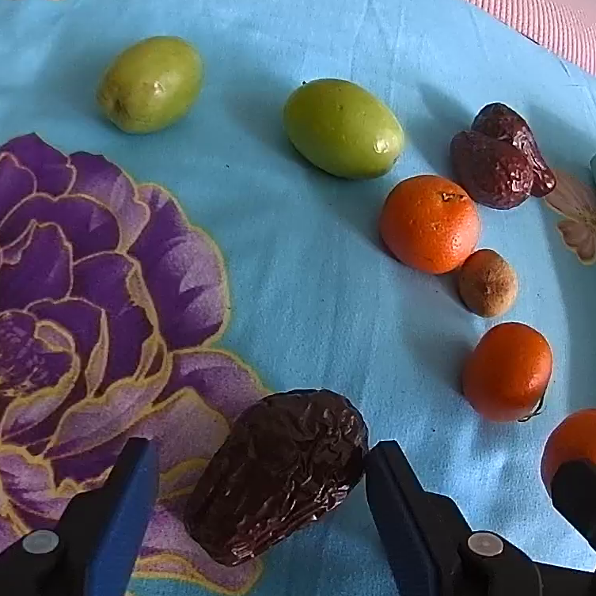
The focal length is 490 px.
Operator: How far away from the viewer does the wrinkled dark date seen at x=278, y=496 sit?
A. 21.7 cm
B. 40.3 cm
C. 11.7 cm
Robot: C
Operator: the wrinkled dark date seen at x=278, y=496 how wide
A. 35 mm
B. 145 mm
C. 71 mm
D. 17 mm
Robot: A
